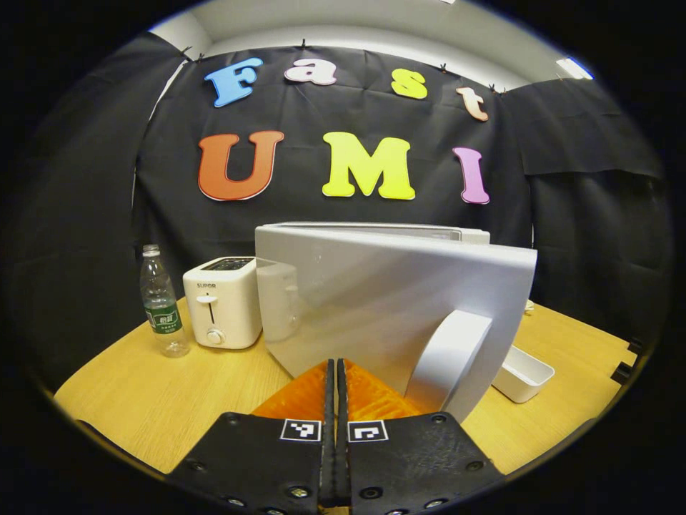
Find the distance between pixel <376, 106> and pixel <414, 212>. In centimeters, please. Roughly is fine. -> Roughly 53cm in a straight line.
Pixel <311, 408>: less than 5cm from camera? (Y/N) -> N
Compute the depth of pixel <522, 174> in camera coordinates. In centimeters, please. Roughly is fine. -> Looks like 85cm.
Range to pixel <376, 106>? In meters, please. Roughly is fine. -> I'd estimate 0.73m.
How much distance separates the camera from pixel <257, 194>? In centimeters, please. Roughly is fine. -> 68cm.
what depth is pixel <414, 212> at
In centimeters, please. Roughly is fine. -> About 80cm from the camera.
